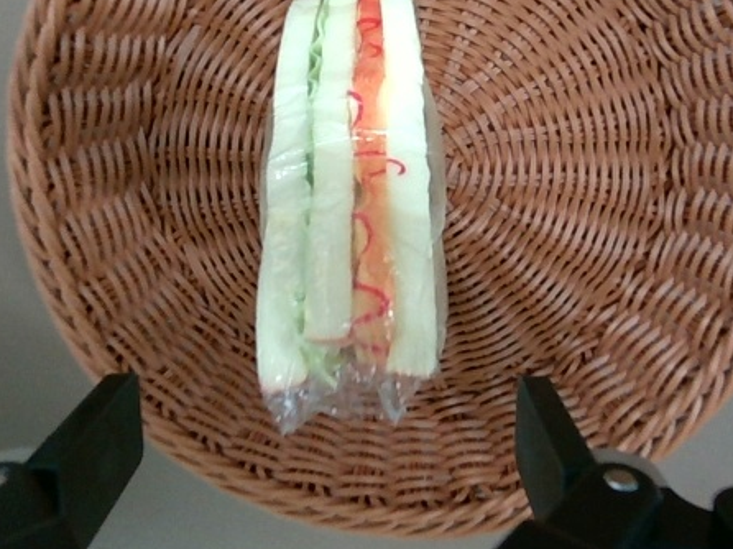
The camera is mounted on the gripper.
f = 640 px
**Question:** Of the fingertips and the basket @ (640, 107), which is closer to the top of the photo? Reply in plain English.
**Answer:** The basket @ (640, 107) is closer to the top edge than the fingertips.

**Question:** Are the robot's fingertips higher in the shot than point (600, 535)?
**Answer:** Yes.

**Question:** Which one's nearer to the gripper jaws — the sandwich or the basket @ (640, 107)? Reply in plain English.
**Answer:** The sandwich is nearer.

